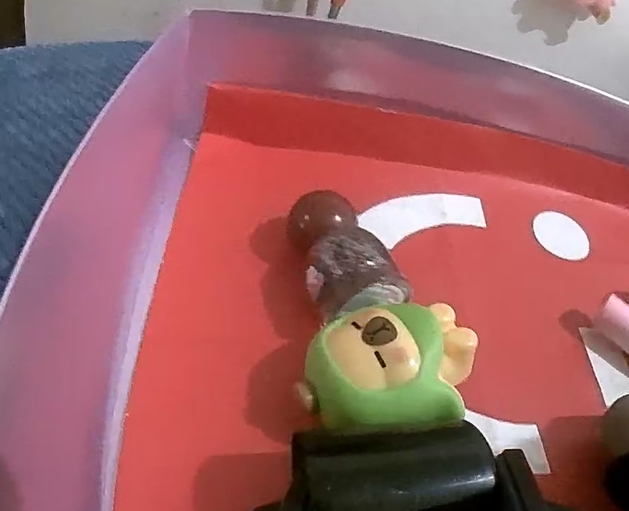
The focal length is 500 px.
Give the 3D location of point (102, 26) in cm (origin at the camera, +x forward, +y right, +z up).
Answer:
(115.5, -59.2, 63.0)

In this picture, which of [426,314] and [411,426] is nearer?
[411,426]

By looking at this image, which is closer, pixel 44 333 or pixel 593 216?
pixel 44 333

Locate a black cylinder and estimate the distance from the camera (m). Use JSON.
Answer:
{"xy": [400, 500], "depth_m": 0.092}

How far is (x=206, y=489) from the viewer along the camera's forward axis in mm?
122

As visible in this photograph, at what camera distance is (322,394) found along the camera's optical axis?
0.13m

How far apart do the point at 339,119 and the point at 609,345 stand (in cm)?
15.7

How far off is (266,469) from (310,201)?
0.09 metres

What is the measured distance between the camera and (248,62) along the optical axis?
206 millimetres

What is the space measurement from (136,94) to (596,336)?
199 millimetres

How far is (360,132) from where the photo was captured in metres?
0.23

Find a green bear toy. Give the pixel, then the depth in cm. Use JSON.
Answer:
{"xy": [384, 364], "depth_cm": 12.2}

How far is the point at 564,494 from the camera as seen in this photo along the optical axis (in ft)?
0.43

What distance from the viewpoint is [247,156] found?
0.734 feet

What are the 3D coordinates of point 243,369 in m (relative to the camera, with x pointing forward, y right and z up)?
(0.151, -0.023, -0.035)

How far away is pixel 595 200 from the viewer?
247 mm

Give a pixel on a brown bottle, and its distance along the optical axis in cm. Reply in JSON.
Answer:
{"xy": [340, 251], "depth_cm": 15.6}

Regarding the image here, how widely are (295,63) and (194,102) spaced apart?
0.05 meters

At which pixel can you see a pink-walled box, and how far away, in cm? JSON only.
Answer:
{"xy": [38, 275], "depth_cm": 9.1}

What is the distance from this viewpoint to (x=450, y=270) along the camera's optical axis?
0.20 metres
